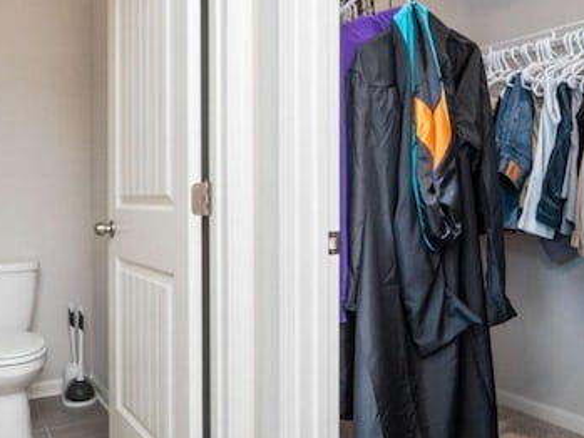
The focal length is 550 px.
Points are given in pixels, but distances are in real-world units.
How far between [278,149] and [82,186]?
6.48 feet

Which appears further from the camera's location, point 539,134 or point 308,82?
point 539,134

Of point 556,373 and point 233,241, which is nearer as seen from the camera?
point 233,241

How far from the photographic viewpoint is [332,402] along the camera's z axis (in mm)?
1306

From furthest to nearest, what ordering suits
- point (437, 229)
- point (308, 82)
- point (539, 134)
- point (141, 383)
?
point (539, 134), point (141, 383), point (437, 229), point (308, 82)

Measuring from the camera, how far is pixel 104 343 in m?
2.72

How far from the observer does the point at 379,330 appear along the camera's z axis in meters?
1.43

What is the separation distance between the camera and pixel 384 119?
58.4 inches

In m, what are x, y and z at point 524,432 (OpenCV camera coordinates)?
(1.00, 0.92, 2.53)

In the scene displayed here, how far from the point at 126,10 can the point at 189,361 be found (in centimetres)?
120

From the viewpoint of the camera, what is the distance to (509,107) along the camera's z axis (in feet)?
7.75

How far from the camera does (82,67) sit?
2.88m

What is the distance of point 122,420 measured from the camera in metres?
1.95

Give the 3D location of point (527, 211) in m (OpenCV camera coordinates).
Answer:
(0.92, -0.03, 2.26)

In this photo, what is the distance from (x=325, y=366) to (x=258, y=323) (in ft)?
0.65

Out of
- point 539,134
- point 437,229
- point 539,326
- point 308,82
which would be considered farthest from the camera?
point 539,326

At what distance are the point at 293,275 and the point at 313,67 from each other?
0.47 metres

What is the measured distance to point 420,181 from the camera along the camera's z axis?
57.6 inches

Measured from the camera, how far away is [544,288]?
2658mm

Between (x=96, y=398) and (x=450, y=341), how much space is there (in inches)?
76.8

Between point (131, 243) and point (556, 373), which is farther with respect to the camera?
point (556, 373)

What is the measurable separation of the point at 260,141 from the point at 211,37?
0.98ft

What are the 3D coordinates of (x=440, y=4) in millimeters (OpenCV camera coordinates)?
(749, -1094, 2824)
